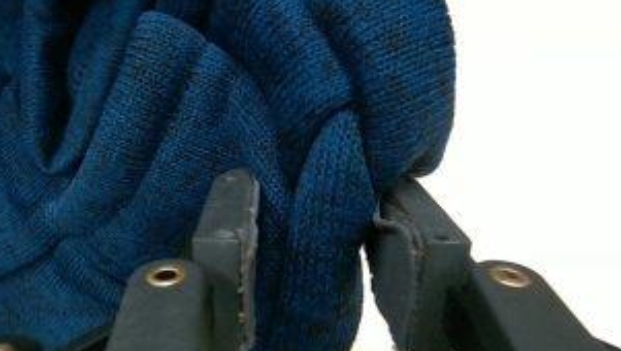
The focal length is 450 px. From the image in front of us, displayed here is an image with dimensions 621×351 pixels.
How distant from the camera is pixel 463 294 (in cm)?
7.3

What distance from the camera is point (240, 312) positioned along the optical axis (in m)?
0.074

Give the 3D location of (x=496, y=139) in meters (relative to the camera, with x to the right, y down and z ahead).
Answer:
(0.084, -0.017, 0.213)

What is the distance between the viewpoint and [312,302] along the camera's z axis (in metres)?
0.091

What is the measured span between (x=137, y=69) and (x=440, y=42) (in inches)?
2.69

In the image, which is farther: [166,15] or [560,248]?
[560,248]

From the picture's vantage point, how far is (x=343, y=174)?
0.086 m

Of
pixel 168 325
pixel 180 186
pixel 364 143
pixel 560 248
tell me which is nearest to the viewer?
pixel 168 325

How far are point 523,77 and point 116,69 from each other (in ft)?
0.637

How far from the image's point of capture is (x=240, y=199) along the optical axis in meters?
0.085

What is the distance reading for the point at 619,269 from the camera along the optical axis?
0.187 meters

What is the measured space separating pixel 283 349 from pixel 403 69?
6.2 cm

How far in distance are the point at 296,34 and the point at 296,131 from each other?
0.019m

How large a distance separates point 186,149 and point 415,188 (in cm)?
5.6

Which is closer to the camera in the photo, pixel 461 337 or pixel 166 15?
pixel 461 337

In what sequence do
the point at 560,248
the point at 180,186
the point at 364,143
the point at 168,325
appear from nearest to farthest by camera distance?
the point at 168,325 → the point at 364,143 → the point at 180,186 → the point at 560,248

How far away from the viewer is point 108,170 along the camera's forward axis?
0.116 m

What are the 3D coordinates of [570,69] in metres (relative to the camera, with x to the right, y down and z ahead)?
(0.129, -0.053, 0.234)

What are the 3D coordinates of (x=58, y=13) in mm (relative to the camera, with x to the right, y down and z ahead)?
(-72, -46, 122)

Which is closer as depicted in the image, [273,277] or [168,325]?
[168,325]

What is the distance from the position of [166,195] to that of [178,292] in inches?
2.30

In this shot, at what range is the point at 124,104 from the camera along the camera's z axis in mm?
108

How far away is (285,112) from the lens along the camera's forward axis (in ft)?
0.300
